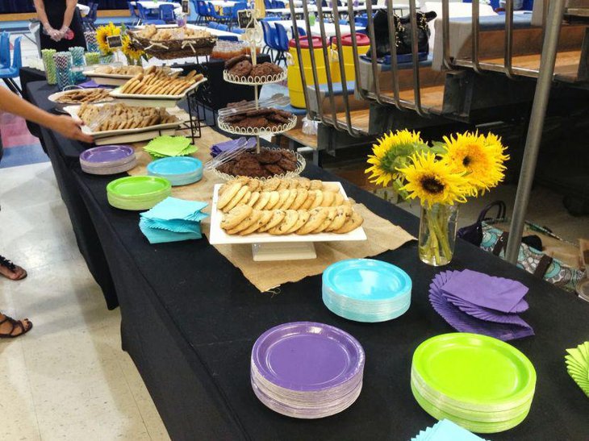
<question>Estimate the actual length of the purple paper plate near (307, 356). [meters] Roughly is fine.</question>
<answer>0.2</answer>
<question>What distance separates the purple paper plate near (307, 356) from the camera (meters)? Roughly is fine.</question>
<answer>1.2</answer>
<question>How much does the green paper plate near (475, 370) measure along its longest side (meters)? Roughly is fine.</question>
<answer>0.2</answer>
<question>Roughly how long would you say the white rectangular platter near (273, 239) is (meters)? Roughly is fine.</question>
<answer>0.3</answer>
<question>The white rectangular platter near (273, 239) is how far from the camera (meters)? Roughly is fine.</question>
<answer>1.5</answer>
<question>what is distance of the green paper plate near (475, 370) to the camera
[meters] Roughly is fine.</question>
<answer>1.2</answer>
